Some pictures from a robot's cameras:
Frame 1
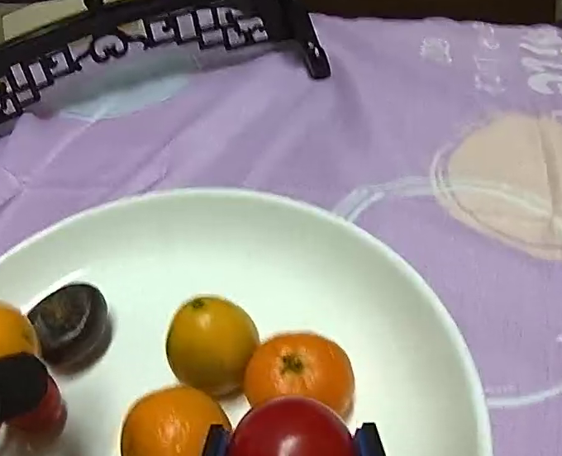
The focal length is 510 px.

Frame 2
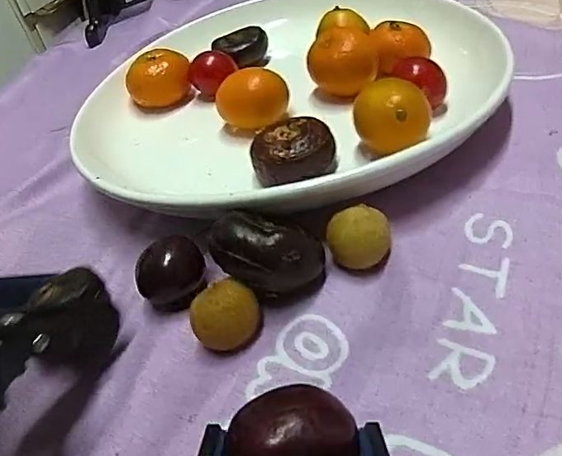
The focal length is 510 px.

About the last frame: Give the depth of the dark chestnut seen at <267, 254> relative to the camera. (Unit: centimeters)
Relative to the camera, the dark chestnut seen at <267, 254> sits at a depth of 18.0 centimeters.
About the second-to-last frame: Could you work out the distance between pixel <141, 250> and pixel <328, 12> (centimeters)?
Measured point to point, pixel <141, 250> and pixel <328, 12> are 96.1 centimeters apart.
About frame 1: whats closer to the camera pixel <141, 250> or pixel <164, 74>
Between pixel <141, 250> and pixel <164, 74>, the lens is nearest to pixel <141, 250>.
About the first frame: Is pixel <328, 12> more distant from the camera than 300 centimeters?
No
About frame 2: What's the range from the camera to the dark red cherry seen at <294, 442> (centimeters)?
The depth of the dark red cherry seen at <294, 442> is 10.1 centimeters.
